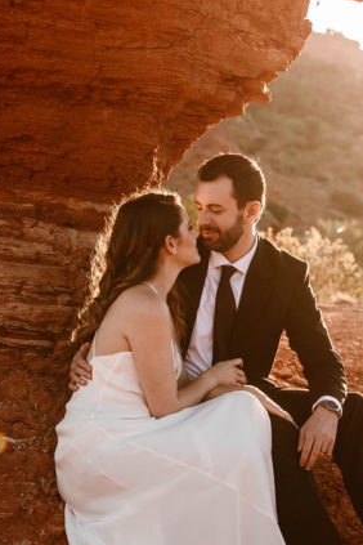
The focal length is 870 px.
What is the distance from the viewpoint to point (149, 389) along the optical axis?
373 cm

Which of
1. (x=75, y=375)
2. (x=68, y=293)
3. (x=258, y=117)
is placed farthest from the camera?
(x=258, y=117)

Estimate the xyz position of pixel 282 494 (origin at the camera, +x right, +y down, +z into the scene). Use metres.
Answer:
(0.43, 0.94, 3.62)

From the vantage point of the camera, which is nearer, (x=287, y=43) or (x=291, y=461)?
(x=291, y=461)

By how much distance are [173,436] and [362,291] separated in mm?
7780

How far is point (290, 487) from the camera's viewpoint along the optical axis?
11.9 feet

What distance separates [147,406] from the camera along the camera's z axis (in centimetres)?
375

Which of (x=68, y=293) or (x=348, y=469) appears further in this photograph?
(x=68, y=293)

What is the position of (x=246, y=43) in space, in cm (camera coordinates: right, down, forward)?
(41, -142, 547)

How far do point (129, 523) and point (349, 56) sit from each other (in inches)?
1698

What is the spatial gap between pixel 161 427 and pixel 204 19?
9.16 ft

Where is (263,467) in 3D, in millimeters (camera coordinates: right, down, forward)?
(329, 780, 3449)

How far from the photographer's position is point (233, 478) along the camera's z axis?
3.39m

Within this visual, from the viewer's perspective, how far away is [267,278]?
14.4 feet

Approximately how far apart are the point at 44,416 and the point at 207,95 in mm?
2280

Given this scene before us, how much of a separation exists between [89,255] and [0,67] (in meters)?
1.30

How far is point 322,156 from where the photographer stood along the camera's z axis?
99.3 feet

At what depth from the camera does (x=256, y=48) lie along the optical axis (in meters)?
5.49

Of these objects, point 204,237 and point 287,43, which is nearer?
point 204,237

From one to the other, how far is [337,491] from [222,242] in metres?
1.43

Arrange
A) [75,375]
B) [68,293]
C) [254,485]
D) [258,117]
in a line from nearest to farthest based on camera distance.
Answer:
[254,485]
[75,375]
[68,293]
[258,117]

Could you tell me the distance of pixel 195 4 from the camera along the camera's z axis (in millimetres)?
5311

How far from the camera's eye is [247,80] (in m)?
5.65
